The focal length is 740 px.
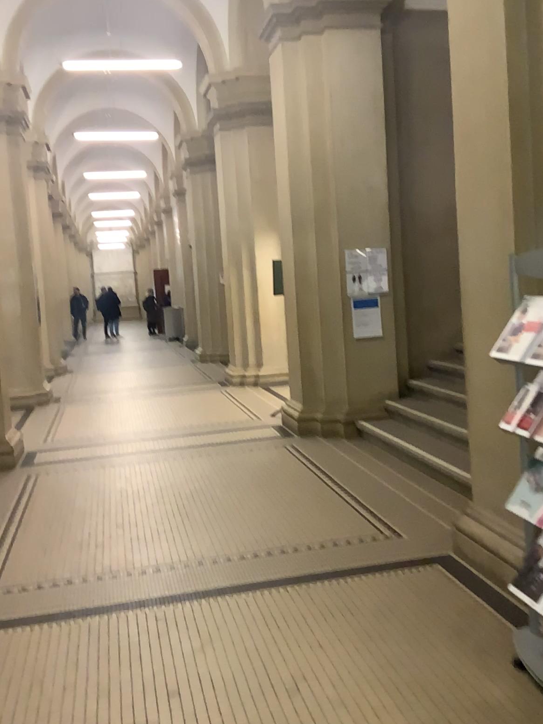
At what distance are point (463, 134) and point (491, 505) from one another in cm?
188

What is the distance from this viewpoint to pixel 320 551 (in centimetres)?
424

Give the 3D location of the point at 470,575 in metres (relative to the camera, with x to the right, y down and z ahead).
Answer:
(1.00, 1.07, 3.81)

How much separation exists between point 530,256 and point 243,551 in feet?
7.75

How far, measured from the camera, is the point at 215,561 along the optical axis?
417 cm

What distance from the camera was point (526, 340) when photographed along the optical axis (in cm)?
266

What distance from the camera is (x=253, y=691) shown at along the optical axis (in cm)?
287

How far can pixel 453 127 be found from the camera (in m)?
3.70

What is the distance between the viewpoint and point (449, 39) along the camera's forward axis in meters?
3.52

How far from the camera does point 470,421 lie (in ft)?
13.2

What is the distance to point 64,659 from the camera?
316 centimetres

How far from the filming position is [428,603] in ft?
11.6

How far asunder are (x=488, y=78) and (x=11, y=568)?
11.8 ft

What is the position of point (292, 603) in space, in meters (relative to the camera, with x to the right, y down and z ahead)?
(0.10, 1.14, 3.59)

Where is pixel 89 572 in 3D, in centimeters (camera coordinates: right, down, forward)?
(-100, 115, 410)
